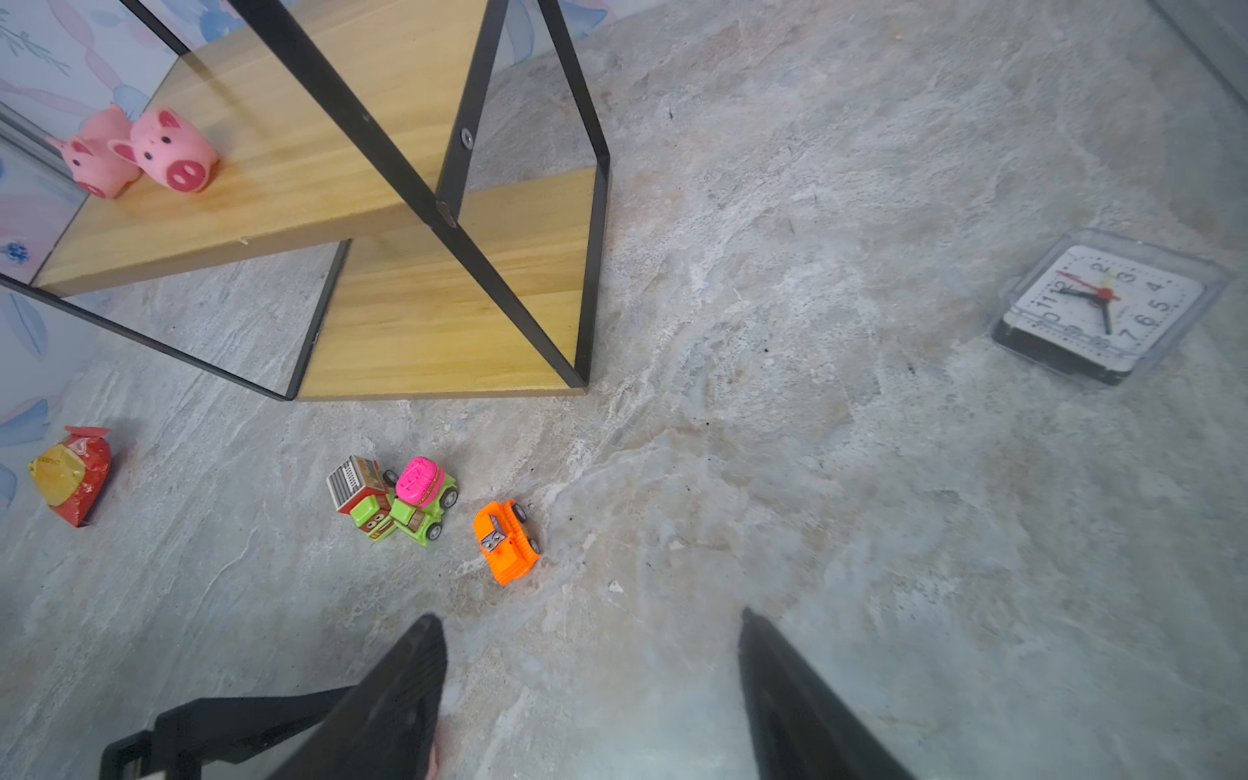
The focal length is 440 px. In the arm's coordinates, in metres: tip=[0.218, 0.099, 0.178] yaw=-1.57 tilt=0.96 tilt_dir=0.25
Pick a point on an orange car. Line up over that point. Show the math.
Orange car: at (509, 548)
Going straight down, the gripper lands at: (689, 624)
Gap right in the picture ≈ -0.101 m
Gap up in the picture ≈ 0.039 m
Picture right, in the arm's axes = (cos(yaw), sin(yaw)) = (cos(-1.57), sin(-1.57)) = (0.001, -1.000)
Picture up, in the arm's axes = (-sin(yaw), cos(yaw)) = (1.000, 0.001)
Move = gap right × picture right + gap up × picture up = -0.101 × (0.001, -1.000) + 0.039 × (1.000, 0.001) = (0.039, 0.101) m
Goal = tip + move = (0.218, 0.099) + (0.039, 0.101) = (0.257, 0.200) m
Length of the move = √(0.039² + 0.101²) = 0.108 m
Lined up already (within 0.02 m)? 0.108 ≥ 0.02, so no
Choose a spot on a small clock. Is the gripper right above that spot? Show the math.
Small clock: at (1107, 301)
Going straight down, the gripper lands at: (689, 624)
Gap right in the picture ≈ 0.213 m
Gap up in the picture ≈ 0.129 m
Picture right, in the arm's axes = (cos(yaw), sin(yaw)) = (cos(-1.57), sin(-1.57)) = (0.001, -1.000)
Picture up, in the arm's axes = (-sin(yaw), cos(yaw)) = (1.000, 0.001)
Move = gap right × picture right + gap up × picture up = 0.213 × (0.001, -1.000) + 0.129 × (1.000, 0.001) = (0.129, -0.213) m
Goal = tip + move = (0.218, 0.099) + (0.129, -0.213) = (0.347, -0.114) m
Length of the move = √(0.129² + (-0.213)²) = 0.249 m
Lined up (within 0.02 m)? 0.249 ≥ 0.02, so no
